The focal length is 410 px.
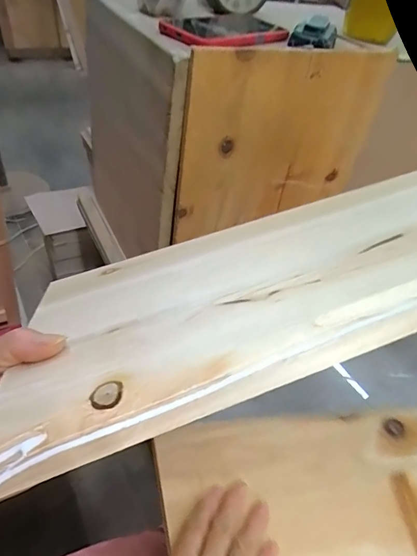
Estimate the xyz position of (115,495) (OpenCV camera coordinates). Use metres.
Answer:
(-0.244, 0.570, 1.069)

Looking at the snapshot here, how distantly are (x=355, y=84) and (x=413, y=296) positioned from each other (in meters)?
0.378

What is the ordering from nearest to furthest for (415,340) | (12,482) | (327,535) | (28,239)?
(12,482)
(327,535)
(415,340)
(28,239)

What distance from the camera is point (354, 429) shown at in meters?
0.476

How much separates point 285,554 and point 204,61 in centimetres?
46.5

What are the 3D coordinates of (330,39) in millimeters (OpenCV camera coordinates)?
(149, -293, 500)

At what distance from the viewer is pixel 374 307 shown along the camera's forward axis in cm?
21.7

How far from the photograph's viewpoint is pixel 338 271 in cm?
26.0

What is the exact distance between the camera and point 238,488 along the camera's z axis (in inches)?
15.51

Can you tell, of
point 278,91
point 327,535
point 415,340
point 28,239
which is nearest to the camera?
point 327,535

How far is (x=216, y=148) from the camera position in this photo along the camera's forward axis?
1.568ft

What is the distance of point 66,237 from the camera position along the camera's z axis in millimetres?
966

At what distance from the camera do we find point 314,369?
20.6 cm

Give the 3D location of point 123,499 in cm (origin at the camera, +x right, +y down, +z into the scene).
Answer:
(-22.4, 58.0, 106.9)

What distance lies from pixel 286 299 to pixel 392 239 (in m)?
0.094

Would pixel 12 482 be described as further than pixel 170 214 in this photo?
No

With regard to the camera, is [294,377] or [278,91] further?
[278,91]

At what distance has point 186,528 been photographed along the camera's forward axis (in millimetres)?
355

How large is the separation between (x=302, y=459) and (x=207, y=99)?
39.5 cm

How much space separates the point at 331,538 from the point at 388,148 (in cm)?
55.6

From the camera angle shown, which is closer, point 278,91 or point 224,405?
point 224,405

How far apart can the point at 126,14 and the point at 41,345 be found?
549mm

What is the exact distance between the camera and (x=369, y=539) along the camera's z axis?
15.42 inches
